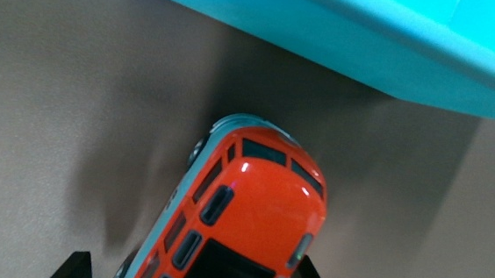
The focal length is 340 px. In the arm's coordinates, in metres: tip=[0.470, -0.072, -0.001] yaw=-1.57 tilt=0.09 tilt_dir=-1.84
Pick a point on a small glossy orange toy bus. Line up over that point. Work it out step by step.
Small glossy orange toy bus: at (234, 229)
Going straight down, the gripper lands at: (193, 261)
Gap right in the picture ≈ 0.013 m
Gap up in the picture ≈ 0.036 m
Picture right, in the arm's axes = (cos(yaw), sin(yaw)) = (cos(-1.57), sin(-1.57)) = (0.001, -1.000)
Picture up, in the arm's axes = (-sin(yaw), cos(yaw)) = (1.000, 0.001)
Move = gap right · picture right + gap up · picture up = 0.013 · (0.001, -1.000) + 0.036 · (1.000, 0.001) = (0.036, -0.013) m
Target = tip + move = (0.470, -0.072) + (0.036, -0.013) = (0.506, -0.085) m
Distance to move = √(0.036² + (-0.013)²) = 0.038 m
Already lined up (within 0.02 m)? 0.038 ≥ 0.02, so no
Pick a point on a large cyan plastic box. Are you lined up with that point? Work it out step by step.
Large cyan plastic box: at (388, 5)
Going straight down, the gripper lands at: (193, 261)
Gap right in the picture ≈ 0.037 m
Gap up in the picture ≈ 0.098 m
Picture right, in the arm's axes = (cos(yaw), sin(yaw)) = (cos(-1.57), sin(-1.57)) = (0.001, -1.000)
Picture up, in the arm's axes = (-sin(yaw), cos(yaw)) = (1.000, 0.001)
Move = gap right · picture right + gap up · picture up = 0.037 · (0.001, -1.000) + 0.098 · (1.000, 0.001) = (0.098, -0.037) m
Target = tip + move = (0.470, -0.072) + (0.098, -0.037) = (0.568, -0.109) m
Distance to move = √(0.098² + (-0.037)²) = 0.105 m
Lined up (within 0.02 m)? 0.105 ≥ 0.02, so no
